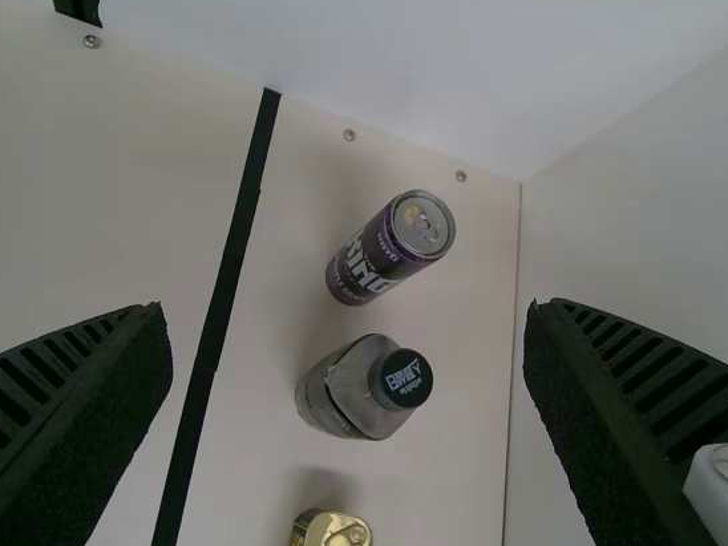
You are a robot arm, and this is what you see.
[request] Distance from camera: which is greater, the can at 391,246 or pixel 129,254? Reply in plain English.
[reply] It's pixel 129,254.
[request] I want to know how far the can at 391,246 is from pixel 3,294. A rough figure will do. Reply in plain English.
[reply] Approximately 0.30 meters.
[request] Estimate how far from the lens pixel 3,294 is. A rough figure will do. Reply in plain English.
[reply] Approximately 0.41 meters.
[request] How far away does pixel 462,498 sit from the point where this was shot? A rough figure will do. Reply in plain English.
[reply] 0.50 meters.
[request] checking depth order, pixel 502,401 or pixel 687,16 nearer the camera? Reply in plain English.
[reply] Pixel 687,16 is closest.
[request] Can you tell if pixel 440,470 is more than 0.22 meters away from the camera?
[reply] Yes.
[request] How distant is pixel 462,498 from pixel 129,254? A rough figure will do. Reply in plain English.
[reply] Straight line: 0.38 meters.
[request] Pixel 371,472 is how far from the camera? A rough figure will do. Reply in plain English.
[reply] 0.47 meters or so.
